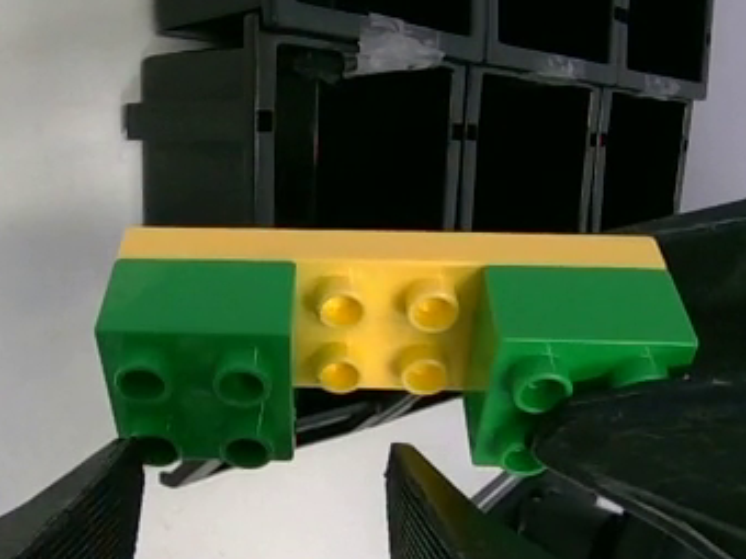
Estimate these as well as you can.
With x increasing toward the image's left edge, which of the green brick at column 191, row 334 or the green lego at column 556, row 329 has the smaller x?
The green lego
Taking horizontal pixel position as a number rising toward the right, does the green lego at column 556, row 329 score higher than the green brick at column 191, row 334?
Yes
